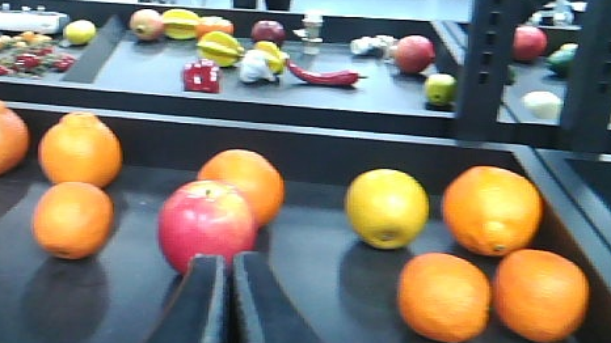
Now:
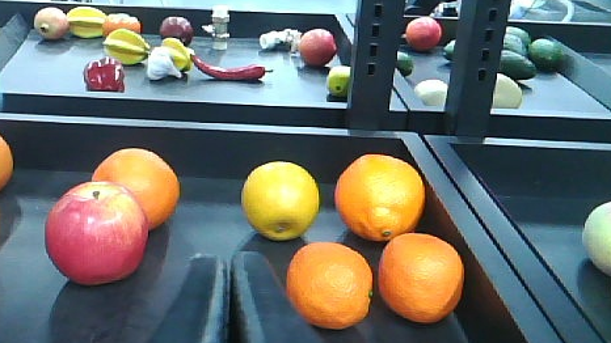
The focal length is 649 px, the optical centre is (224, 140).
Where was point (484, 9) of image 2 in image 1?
[609, 20]
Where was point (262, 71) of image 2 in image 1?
[356, 77]
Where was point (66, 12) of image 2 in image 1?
[160, 14]
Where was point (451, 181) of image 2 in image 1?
[570, 198]
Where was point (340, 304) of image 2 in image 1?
[456, 317]
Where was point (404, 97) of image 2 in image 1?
[513, 108]
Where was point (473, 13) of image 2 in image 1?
[597, 24]
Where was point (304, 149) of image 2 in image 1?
[407, 158]
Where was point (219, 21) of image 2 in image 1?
[312, 26]
